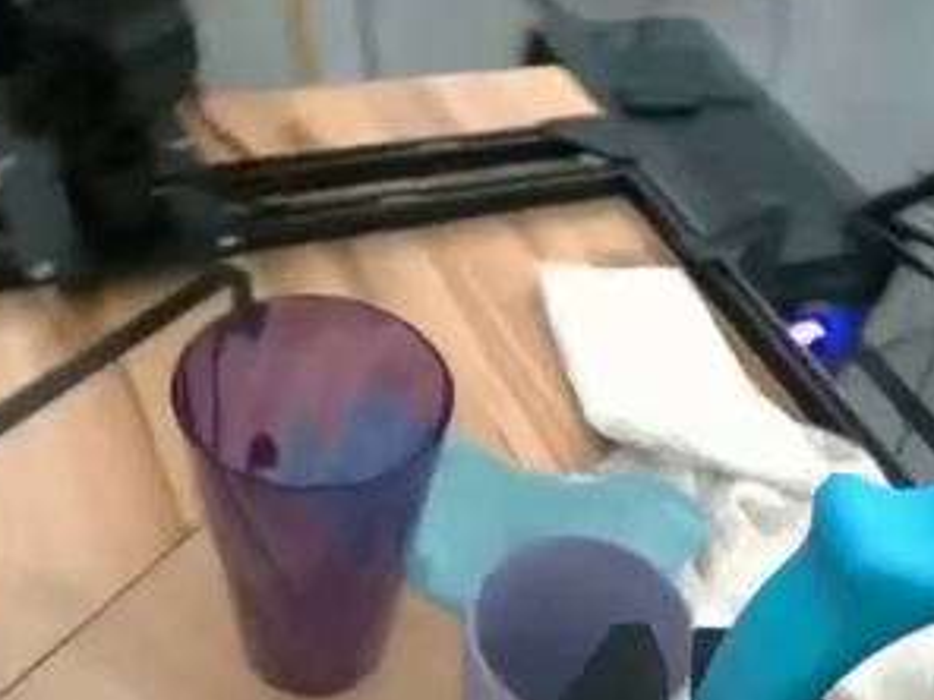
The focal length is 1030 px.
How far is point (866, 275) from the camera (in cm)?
118.3
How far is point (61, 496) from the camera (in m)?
0.523
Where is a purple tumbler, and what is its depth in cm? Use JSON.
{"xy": [310, 376], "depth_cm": 38.2}
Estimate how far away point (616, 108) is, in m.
1.218
